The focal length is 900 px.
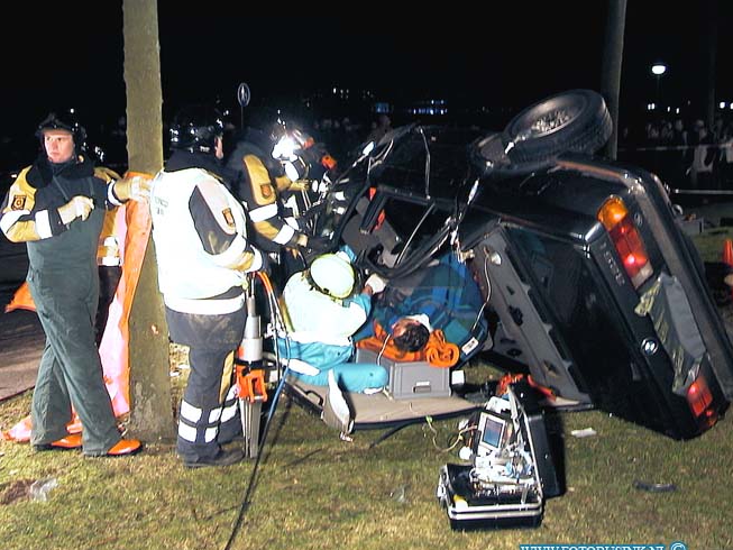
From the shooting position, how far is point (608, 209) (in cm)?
428

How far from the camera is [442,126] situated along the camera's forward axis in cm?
601

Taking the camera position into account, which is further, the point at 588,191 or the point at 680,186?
the point at 680,186

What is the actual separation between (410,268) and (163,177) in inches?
57.7

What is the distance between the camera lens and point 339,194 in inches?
248

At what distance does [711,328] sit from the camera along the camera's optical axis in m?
4.70

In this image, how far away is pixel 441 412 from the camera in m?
5.48

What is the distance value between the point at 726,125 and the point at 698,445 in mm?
17449

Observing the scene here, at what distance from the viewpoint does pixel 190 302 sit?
469 cm

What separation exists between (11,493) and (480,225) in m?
2.75

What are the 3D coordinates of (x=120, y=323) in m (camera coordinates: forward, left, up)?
(5.20, 1.43, -0.28)

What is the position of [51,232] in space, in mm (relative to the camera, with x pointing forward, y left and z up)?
(4740, 1670, 223)

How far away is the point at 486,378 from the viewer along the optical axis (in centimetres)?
649

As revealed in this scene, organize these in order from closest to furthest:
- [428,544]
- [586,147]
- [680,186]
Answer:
1. [428,544]
2. [586,147]
3. [680,186]

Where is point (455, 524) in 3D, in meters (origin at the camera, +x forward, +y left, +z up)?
(4.05, -0.40, -1.12)

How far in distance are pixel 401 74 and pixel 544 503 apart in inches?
1274

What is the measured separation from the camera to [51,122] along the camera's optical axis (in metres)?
4.80

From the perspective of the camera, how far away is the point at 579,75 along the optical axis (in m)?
34.8

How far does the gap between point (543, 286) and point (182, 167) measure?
1.99 metres

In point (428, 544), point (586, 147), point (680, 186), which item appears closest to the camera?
point (428, 544)

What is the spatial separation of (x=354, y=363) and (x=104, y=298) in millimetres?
1645

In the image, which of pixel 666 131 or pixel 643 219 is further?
pixel 666 131
